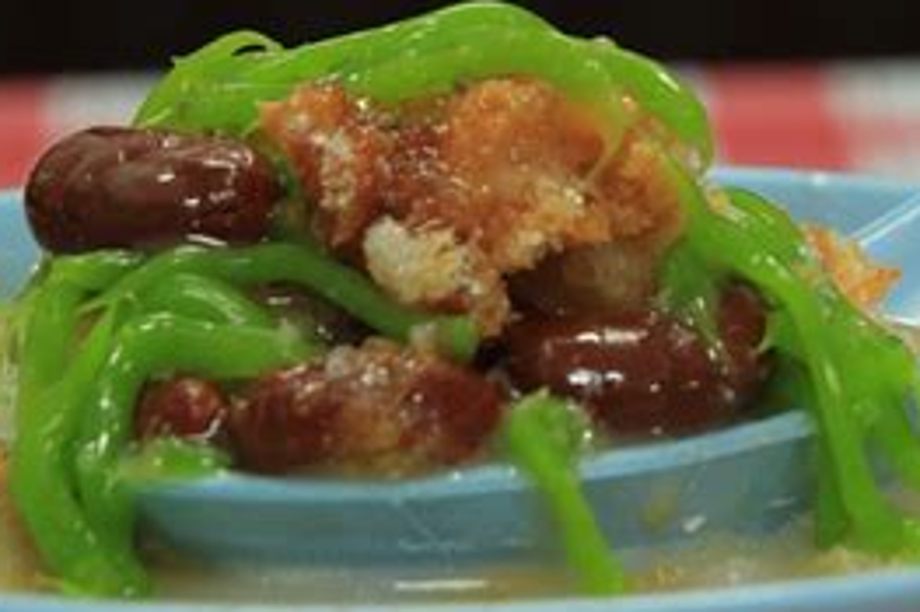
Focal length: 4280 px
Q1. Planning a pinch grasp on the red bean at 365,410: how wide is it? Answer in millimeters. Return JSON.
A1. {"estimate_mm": 7}

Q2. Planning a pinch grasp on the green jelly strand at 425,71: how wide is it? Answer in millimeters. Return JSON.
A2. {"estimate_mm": 5}

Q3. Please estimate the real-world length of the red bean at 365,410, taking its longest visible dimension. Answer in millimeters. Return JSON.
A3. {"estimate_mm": 17}

